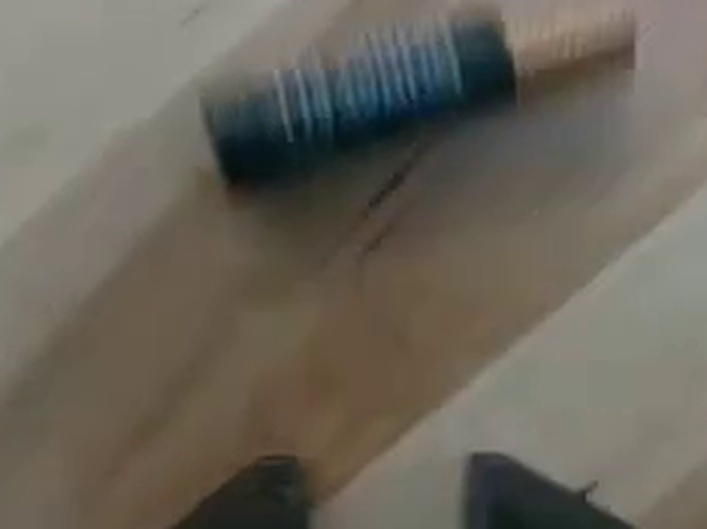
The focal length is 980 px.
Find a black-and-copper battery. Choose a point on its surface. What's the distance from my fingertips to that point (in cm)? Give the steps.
Where the fingertips would meet: at (394, 502), depth ≈ 11.0 cm
Black-and-copper battery: at (291, 116), depth ≈ 9.7 cm
Forward = object depth − fingertip depth = 9.7 − 11.0 = -1.3 cm
Right of the fingertips ≈ -1.1 cm
Down from the fingertips ≈ -4.0 cm
Distance = √(forward² + right² + down²) = √((-1.3)² + (-1.1)² + (-4.0)²) = 4.3 cm
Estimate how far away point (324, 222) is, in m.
0.102
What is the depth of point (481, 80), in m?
0.099
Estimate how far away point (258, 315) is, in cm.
10.3
